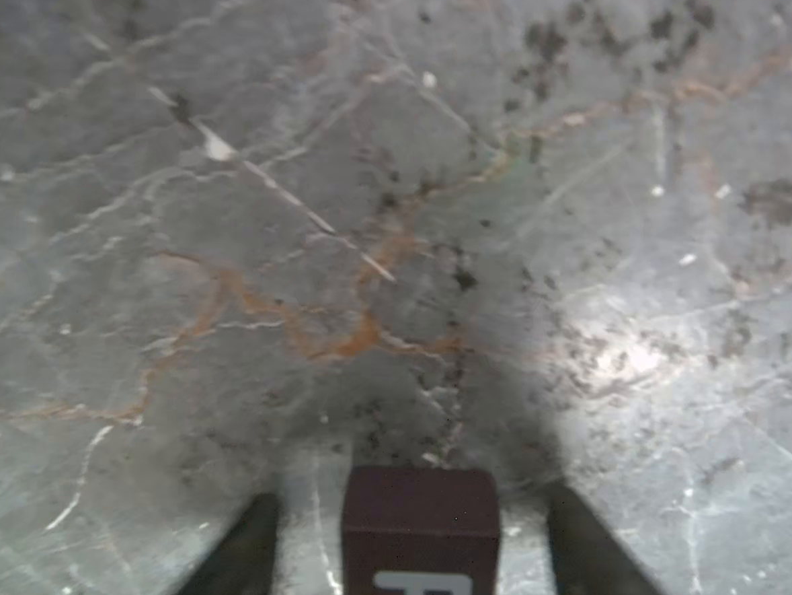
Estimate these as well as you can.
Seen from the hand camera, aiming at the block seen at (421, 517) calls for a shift up.
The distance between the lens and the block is 8.3 cm.
